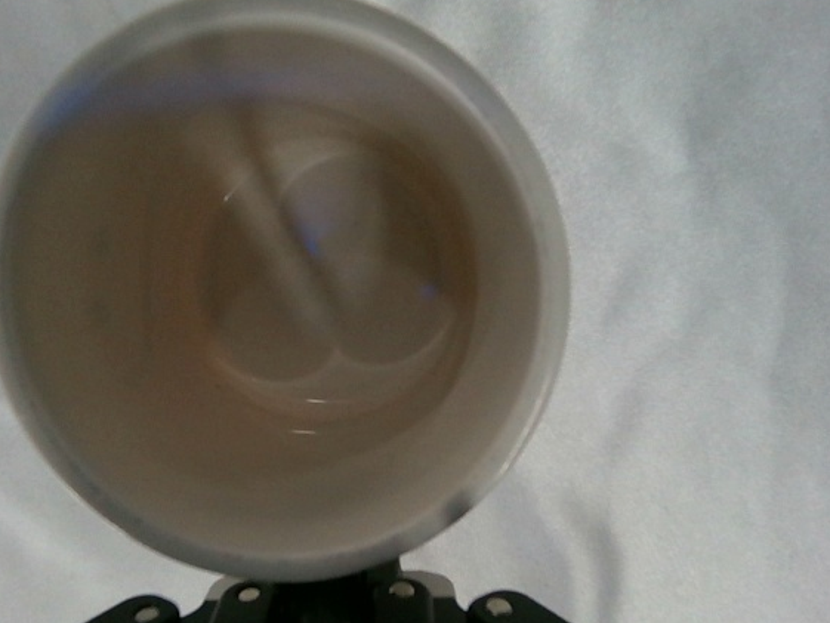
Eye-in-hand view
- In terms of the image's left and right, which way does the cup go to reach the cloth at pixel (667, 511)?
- Right
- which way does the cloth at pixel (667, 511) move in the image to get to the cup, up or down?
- Up
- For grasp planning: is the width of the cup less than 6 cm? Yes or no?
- No
